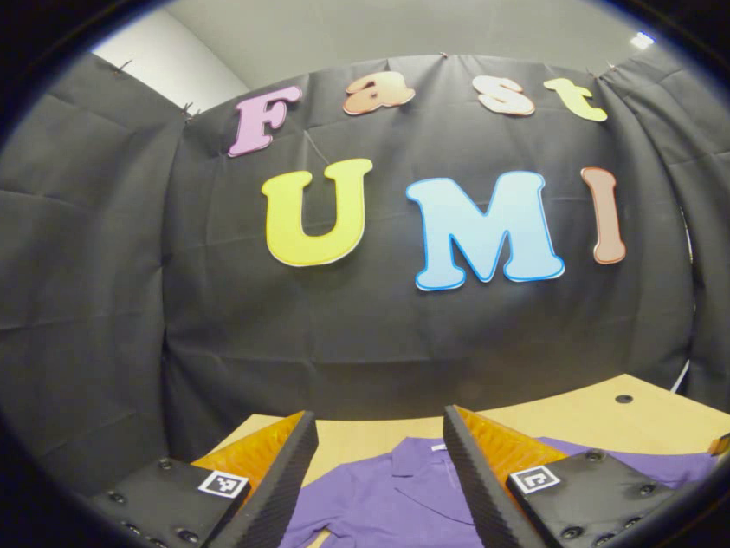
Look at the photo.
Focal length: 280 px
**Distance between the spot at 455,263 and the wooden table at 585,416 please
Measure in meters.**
Straight line: 0.582 m.

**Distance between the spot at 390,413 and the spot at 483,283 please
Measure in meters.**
Straight line: 0.454 m.

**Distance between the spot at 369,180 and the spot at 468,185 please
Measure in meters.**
Straight line: 0.287 m.

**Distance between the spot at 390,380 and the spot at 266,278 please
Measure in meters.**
Straight line: 0.477 m.

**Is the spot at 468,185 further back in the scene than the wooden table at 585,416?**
Yep.

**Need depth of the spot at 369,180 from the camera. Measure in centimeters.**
Estimated at 77.5 cm.

